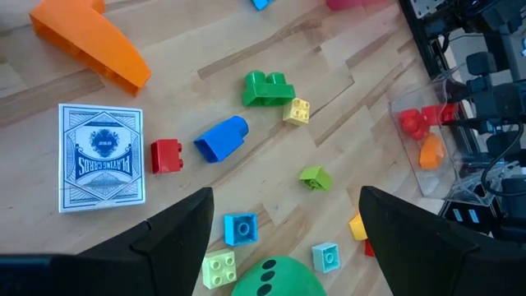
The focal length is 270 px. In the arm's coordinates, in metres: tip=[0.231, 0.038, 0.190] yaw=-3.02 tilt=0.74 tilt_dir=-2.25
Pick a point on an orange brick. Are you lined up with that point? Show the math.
Orange brick: at (91, 41)
Where the gripper would land if lowered straight down: (168, 191)
Gap right in the image ≈ -0.079 m
Gap up in the image ≈ 0.130 m
Image right, in the arm's axes = (cos(yaw), sin(yaw)) = (cos(-3.02), sin(-3.02)) = (-0.993, -0.121)
Image up, in the arm's axes = (-sin(yaw), cos(yaw)) = (0.121, -0.993)
Move = gap right × image right + gap up × image up = -0.079 × (-0.993, -0.121) + 0.130 × (0.121, -0.993) = (0.094, -0.120) m
New position = tip + move = (0.231, 0.038) + (0.094, -0.120) = (0.325, -0.082) m
Distance to move = √(0.094² + (-0.120)²) = 0.152 m
Lined up (within 0.02 m)? 0.152 ≥ 0.02, so no
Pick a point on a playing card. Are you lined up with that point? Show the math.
Playing card: at (101, 156)
Where the gripper would land if lowered straight down: (168, 191)
Gap right in the image ≈ -0.064 m
Gap up in the image ≈ 0.032 m
Image right, in the arm's axes = (cos(yaw), sin(yaw)) = (cos(-3.02), sin(-3.02)) = (-0.993, -0.121)
Image up, in the arm's axes = (-sin(yaw), cos(yaw)) = (0.121, -0.993)
Move = gap right × image right + gap up × image up = -0.064 × (-0.993, -0.121) + 0.032 × (0.121, -0.993) = (0.067, -0.024) m
New position = tip + move = (0.231, 0.038) + (0.067, -0.024) = (0.298, 0.014) m
Distance to move = √(0.067² + (-0.024)²) = 0.071 m
Lined up (within 0.02 m)? 0.071 ≥ 0.02, so no
